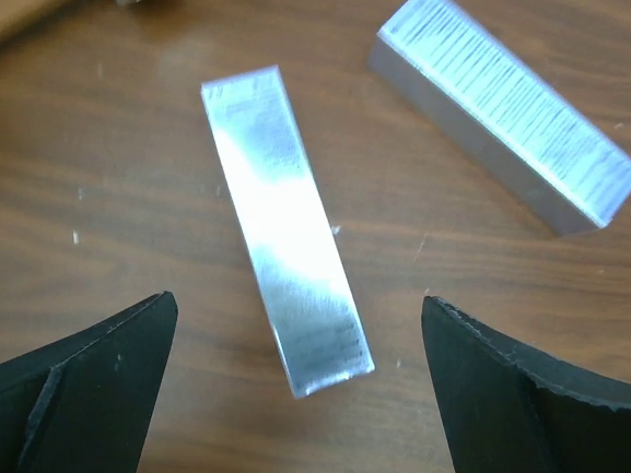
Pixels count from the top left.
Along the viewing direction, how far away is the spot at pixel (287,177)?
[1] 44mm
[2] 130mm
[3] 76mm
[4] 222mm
[4] 222mm

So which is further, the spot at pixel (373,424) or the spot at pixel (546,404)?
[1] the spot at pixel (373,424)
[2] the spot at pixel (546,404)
[1] the spot at pixel (373,424)

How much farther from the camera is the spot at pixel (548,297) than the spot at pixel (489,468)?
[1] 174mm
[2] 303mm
[1] 174mm

